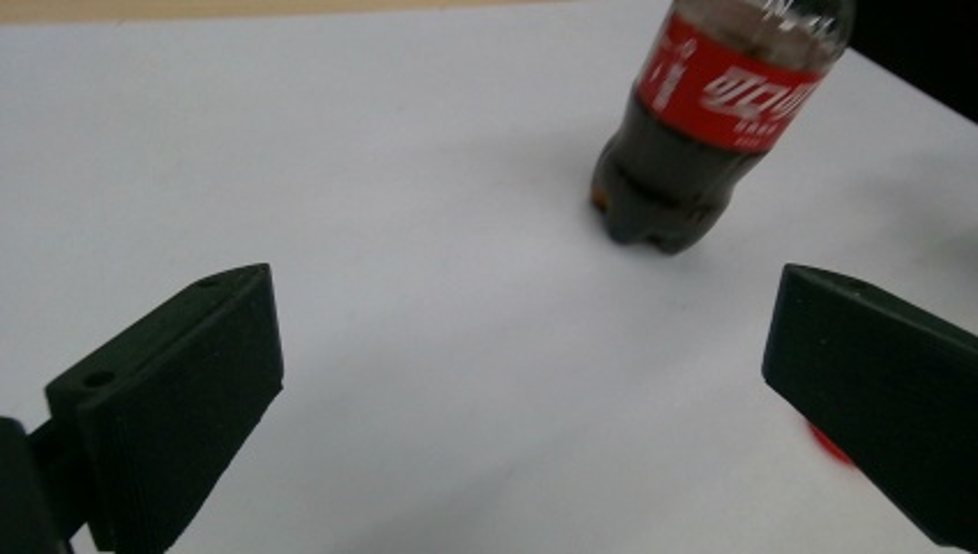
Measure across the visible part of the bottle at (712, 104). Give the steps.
Physical span ~ 5.9 cm
Opposite edges: (649, 57), (769, 147)
Apparent span = sqrt((769 - 649)**2 + (147 - 57)**2) = 150 px
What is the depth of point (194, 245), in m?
0.191
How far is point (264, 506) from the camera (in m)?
0.141
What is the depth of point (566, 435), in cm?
17.3
